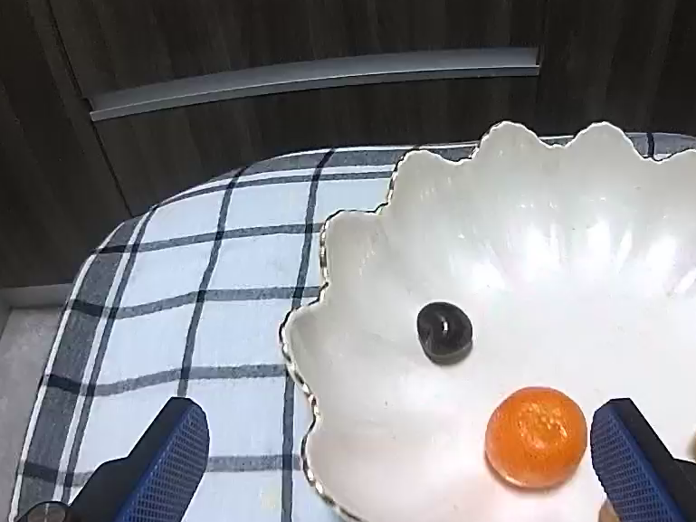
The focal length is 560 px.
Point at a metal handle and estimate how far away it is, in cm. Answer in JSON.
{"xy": [314, 82], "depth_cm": 64.3}
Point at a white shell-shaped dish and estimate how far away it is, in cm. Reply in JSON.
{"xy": [633, 219], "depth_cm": 31.6}
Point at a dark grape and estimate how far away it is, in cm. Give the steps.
Pixel: (444, 331)
Endpoints: (418, 338), (471, 327)
Size in pixels = √((471 − 418)² + (338 − 327)²) = 54 px
True size ≈ 2.7 cm
Depth = focal length × true size ÷ size in pixels = 560 × 2.7 ÷ 54 = 28.0 cm
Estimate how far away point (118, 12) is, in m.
0.548
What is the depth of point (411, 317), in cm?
28.9
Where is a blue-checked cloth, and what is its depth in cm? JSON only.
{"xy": [189, 273], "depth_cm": 33.5}
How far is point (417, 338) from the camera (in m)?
0.285
